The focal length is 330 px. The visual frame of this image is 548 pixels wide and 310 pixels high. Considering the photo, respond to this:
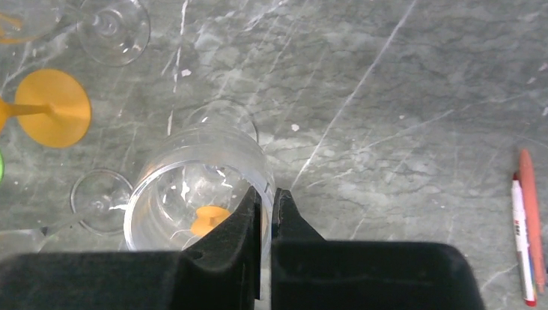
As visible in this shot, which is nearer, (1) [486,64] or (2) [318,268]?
(2) [318,268]

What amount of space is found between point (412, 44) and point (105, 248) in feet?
1.17

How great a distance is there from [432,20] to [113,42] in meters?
0.29

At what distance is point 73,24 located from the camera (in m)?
0.30

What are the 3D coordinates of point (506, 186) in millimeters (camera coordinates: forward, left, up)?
(296, -219, -30)

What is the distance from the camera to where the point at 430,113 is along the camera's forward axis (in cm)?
29.0

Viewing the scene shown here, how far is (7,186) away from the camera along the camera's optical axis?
0.33 metres

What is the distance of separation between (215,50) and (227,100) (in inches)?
1.81

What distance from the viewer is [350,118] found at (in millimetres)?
296

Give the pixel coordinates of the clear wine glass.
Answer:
(187, 196)

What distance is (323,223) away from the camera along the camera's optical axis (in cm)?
31.4

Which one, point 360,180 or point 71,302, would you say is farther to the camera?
point 360,180

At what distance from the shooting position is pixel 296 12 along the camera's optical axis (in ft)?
0.94

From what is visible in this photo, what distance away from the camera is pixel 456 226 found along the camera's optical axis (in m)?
0.30

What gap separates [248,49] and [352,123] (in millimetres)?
115

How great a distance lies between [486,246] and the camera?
1.004ft

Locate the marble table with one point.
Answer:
(411,91)

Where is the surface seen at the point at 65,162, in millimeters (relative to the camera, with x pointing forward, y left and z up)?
(324, 205, -7)

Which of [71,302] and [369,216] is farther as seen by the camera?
[369,216]
